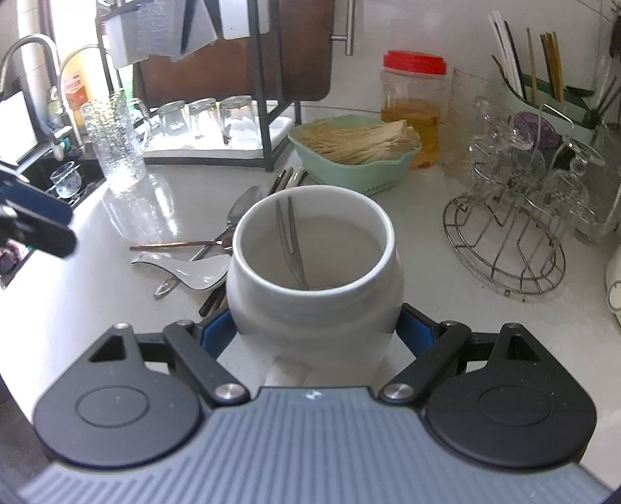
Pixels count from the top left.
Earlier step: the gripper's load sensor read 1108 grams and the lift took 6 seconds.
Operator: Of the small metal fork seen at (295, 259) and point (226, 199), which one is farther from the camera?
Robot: point (226, 199)
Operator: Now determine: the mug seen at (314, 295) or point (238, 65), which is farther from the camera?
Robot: point (238, 65)
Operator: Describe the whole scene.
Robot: A gripper is holding a white container with a fork in it above a pale kitchen counter. Spoons and other utensils lie behind it, along with a green bowl of dried noodles and a jar. Glasses stand on a rack and tray to the left, and more hang on a round wire stand to the right.
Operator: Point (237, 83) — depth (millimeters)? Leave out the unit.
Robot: 398
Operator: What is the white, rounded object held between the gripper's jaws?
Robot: It is a white ceramic mug.
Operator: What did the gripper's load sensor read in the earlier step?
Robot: The load sensor read 1108 grams.
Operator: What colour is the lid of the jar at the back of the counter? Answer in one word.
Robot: Red
